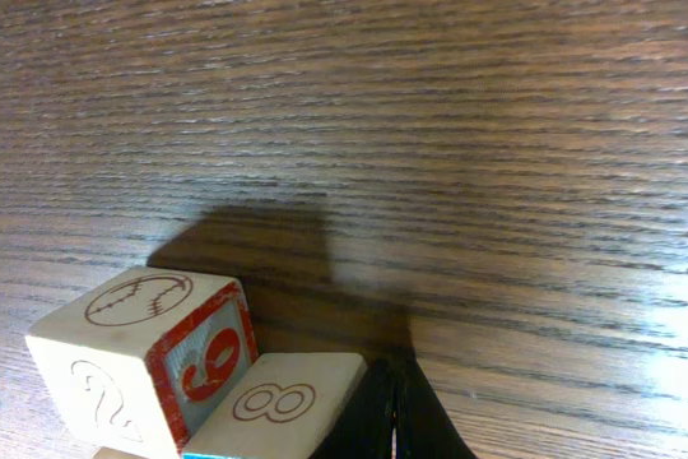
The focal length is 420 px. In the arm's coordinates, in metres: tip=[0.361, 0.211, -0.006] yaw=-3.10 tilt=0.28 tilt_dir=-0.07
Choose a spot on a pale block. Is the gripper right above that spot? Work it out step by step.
Pale block: pixel (145, 349)
Going straight down, the gripper lands at: (395, 371)
Offset right in the image ≈ -0.038 m
Offset up in the image ≈ 0.021 m
Image right, in the arm's axes = (cos(yaw), sin(yaw)) = (cos(-3.10), sin(-3.10)) = (-0.999, -0.042)
Image up, in the arm's axes = (-sin(yaw), cos(yaw)) = (0.042, -0.999)
Move = offset right × image right + offset up × image up = -0.038 × (-0.999, -0.042) + 0.021 × (0.042, -0.999) = (0.039, -0.019) m
Goal = tip + move = (0.361, 0.211) + (0.039, -0.019) = (0.400, 0.192) m
Distance to move = √(0.039² + (-0.019)²) = 0.043 m
Lined up (within 0.02 m)? 0.043 ≥ 0.02, so no
